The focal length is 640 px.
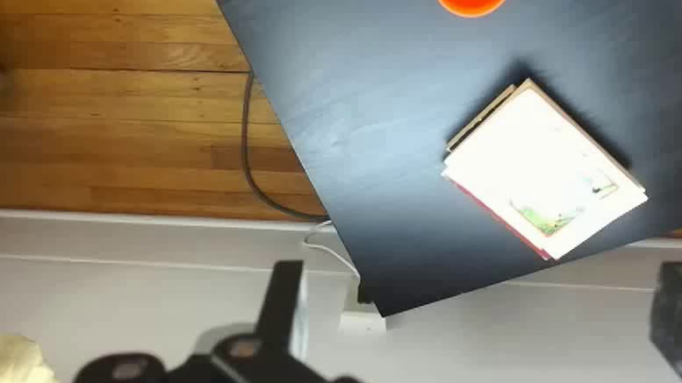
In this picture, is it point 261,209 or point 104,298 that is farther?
point 261,209

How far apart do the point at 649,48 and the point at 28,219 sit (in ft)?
4.29

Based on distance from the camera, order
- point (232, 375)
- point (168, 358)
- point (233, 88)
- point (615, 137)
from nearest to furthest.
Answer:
point (232, 375)
point (615, 137)
point (168, 358)
point (233, 88)

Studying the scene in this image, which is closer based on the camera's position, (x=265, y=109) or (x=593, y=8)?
(x=593, y=8)

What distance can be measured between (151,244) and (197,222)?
113 mm

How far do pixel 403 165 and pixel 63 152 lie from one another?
35.60 inches

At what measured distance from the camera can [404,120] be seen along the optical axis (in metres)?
0.79

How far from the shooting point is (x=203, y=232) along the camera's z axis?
4.591ft

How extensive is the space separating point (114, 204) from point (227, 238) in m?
0.29

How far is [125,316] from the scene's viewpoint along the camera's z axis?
46.26 inches

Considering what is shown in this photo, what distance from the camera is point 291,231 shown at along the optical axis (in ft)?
4.55

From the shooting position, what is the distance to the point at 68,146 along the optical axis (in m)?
1.41

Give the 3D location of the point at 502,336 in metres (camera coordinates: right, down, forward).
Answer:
(0.284, 0.255, 1.117)

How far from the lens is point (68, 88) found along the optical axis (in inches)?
52.91

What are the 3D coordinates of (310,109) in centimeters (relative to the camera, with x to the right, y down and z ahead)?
(-3.8, -10.0, 79.9)

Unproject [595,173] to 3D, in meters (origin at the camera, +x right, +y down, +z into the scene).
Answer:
(0.298, -0.020, 0.748)

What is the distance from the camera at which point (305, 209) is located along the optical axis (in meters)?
1.40

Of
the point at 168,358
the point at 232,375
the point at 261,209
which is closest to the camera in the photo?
the point at 232,375

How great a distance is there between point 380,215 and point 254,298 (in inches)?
17.50

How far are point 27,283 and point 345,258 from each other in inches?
24.63

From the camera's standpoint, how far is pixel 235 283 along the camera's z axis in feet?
4.08

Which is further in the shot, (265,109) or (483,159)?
(265,109)

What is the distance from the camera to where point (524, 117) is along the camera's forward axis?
729 millimetres
